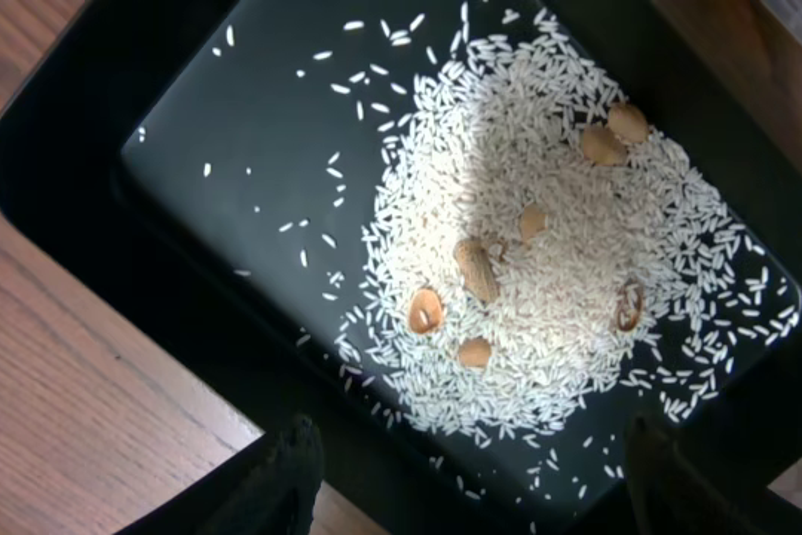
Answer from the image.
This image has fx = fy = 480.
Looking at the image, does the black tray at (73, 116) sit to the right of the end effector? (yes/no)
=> No.
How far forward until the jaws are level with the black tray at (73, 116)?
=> 9 centimetres.
